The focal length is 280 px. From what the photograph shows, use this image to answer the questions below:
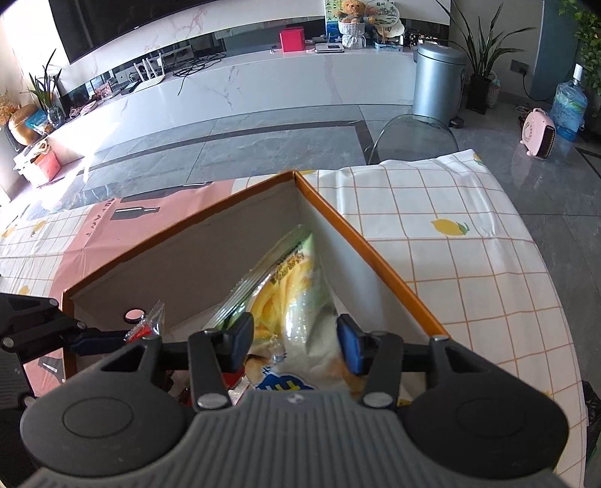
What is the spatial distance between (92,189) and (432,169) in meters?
1.660

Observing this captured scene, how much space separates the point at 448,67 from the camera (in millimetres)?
942

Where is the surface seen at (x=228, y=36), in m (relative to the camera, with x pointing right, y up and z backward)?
(-0.403, 1.300, -1.281)

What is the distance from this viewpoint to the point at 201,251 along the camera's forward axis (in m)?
0.219

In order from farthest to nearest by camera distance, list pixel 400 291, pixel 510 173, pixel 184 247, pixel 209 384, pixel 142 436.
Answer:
1. pixel 510 173
2. pixel 184 247
3. pixel 400 291
4. pixel 209 384
5. pixel 142 436

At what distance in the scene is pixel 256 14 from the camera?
3.766 ft

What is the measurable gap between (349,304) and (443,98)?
53.07 inches

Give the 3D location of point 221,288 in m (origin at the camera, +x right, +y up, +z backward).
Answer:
(-0.072, -0.033, -0.262)

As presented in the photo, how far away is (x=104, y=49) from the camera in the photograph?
1.157 meters

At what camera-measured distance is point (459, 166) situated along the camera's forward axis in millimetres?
381

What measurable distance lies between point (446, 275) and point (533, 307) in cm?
11.8

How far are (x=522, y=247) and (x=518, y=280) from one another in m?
0.057

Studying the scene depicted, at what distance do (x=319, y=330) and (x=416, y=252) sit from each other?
0.206 metres

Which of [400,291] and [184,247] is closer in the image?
[400,291]

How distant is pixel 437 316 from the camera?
0.793ft

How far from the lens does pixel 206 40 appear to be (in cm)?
128.3

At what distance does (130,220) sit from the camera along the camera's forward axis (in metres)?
0.372

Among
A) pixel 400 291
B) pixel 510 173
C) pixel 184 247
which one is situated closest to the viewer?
pixel 400 291

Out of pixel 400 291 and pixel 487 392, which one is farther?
pixel 400 291

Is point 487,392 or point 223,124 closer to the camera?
point 487,392

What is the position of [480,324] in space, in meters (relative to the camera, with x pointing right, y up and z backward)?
(0.181, -0.070, -0.228)

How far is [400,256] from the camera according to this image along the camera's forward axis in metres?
0.285

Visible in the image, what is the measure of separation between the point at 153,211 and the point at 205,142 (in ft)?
3.614
